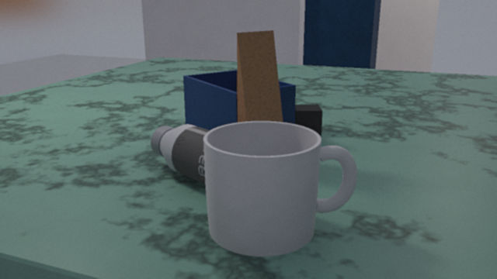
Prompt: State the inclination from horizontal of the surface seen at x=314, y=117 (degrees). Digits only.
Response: 90

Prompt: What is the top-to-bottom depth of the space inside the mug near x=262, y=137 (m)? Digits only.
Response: 0.061

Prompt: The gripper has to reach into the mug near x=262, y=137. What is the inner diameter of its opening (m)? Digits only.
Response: 0.075

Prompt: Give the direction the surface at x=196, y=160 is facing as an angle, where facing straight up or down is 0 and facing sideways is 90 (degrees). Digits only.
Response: 77

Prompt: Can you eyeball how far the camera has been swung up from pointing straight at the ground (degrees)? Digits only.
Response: 72

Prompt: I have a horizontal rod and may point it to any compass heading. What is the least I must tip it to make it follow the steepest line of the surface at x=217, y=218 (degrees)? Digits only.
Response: 88

